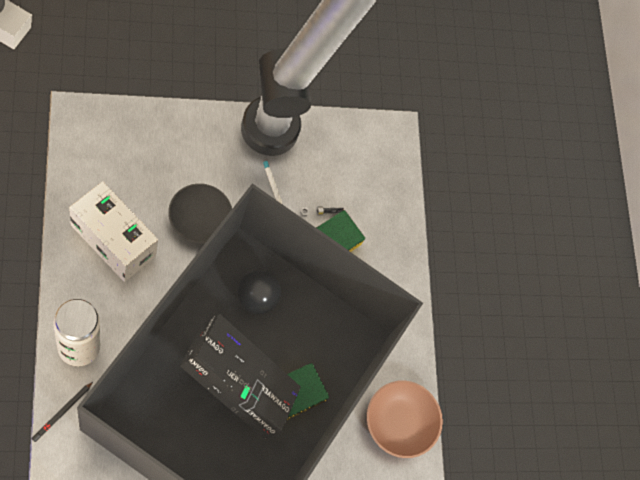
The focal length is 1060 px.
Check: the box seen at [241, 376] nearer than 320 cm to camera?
yes

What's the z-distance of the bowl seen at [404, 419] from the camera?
Looks like 162 cm.

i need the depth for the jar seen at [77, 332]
Estimated at 143 cm.

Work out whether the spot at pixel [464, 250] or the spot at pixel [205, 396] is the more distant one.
The farther one is the spot at pixel [464, 250].

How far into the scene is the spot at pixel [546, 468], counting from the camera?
Close to 238 cm.

